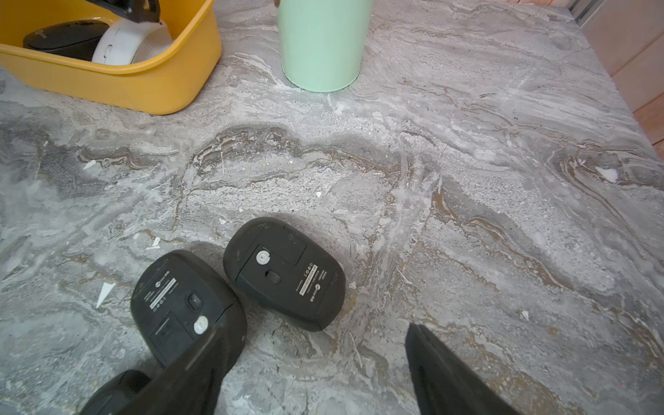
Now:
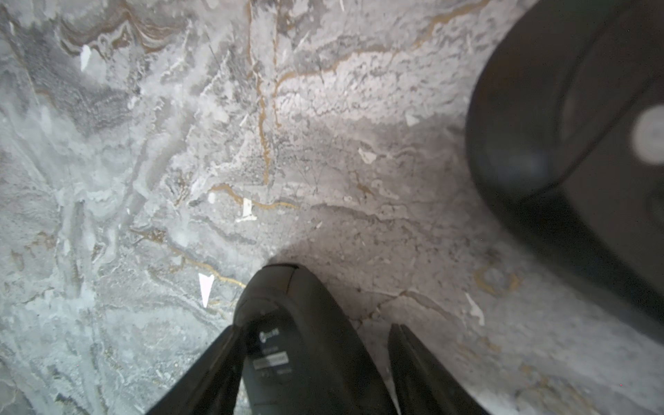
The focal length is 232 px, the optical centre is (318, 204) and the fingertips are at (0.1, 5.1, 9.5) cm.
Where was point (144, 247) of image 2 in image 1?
[66, 266]
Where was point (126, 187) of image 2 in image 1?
[76, 228]
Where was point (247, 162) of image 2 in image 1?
[164, 220]
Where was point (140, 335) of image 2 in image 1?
[12, 344]
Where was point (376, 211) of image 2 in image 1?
[221, 244]
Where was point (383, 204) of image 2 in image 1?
[225, 241]
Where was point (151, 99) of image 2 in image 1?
[121, 187]
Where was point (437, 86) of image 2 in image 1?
[250, 200]
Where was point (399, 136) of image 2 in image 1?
[235, 215]
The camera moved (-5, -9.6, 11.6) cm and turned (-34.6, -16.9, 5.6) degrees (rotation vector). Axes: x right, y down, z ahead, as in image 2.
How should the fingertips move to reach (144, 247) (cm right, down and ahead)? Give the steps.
Same point in image 1: (66, 266)
Lens distortion: small
Without the rotation = (66, 266) rotated by (34.6, 16.9, -5.6) degrees = (180, 140)
Disparity in y = 140 − 247 = -107 px
Pixels from centre = 140 − 204 = -64 px
Depth = (focal length × move down − pixels from centre × move ahead) ÷ disparity = (232 × (-9.6) − (-64) × 11.6) ÷ (-107) = (-2227.2 − (-742.4)) ÷ (-107) = -1484.8 ÷ (-107) = 13.9 cm
Right of the camera ≈ -10.4 cm
Down from the camera ≈ 2.4 cm
From the fingertips = (right, down, depth) − fingertips = (-10.4, 2.4, 13.9) − (0.1, 5.1, 9.5) = (-10.5, -2.7, 4.4) cm
Between the fingers? no
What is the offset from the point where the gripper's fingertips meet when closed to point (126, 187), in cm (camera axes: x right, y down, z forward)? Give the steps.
Same point in image 1: (76, 228)
Lens distortion: small
Without the rotation = (76, 228) rotated by (34.6, 16.9, -5.6) degrees = (171, 107)
Disparity in y = 107 − 187 = -80 px
Pixels from centre = 107 − 204 = -97 px
Depth = (focal length × move down − pixels from centre × move ahead) ÷ disparity = (232 × (-9.6) − (-97) × 11.6) ÷ (-80) = (-2227.2 − (-1125.2)) ÷ (-80) = -1102 ÷ (-80) = 13.8 cm
Right of the camera = (x − centre x) × depth ÷ focal length = (126 − 318) × 13.8 ÷ 232 = -11.4 cm
Down from the camera = (y − centre y) × depth ÷ focal length = (187 − 204) × 13.8 ÷ 232 = -1.0 cm
From the fingertips = (right, down, depth) − fingertips = (-11.4, -1.0, 13.8) − (0.1, 5.1, 9.5) = (-11.5, -6.1, 4.3) cm
Between the fingers? no
